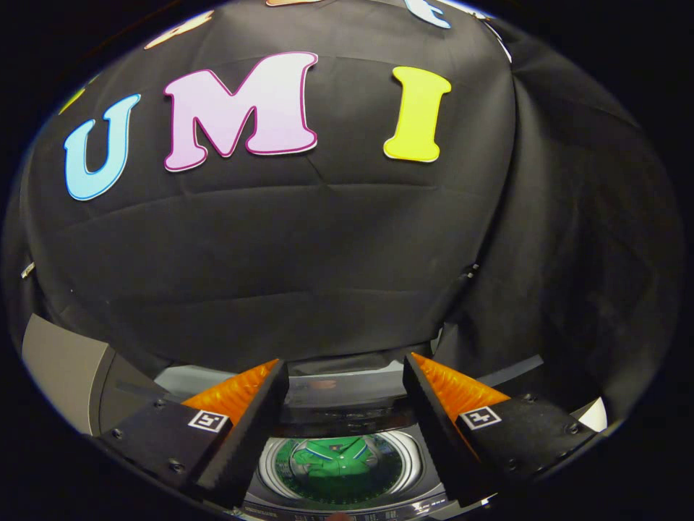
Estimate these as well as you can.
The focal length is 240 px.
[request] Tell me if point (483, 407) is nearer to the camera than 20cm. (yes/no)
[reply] yes
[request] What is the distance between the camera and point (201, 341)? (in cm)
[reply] around 67.4cm
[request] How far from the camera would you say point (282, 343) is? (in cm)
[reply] around 73.1cm
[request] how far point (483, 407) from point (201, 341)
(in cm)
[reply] around 87.2cm
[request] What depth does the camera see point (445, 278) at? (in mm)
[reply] around 712mm
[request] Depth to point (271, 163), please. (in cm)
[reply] around 45.8cm
